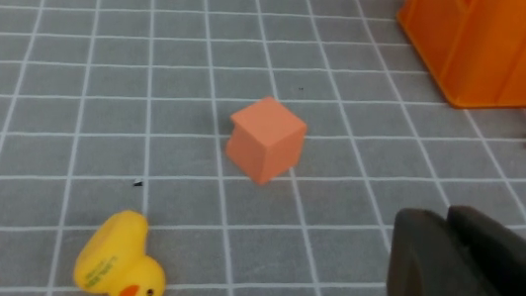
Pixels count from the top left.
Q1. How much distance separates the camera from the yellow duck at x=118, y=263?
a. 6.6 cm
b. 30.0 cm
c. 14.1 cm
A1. b.

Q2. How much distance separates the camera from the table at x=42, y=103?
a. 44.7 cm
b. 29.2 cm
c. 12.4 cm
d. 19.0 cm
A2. a.

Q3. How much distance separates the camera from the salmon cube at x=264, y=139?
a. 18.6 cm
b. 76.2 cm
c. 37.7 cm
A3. c.

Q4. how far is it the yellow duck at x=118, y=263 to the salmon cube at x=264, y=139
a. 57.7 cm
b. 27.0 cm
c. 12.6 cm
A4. c.

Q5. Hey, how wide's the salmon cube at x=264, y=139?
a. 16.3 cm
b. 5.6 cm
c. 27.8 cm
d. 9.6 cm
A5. b.

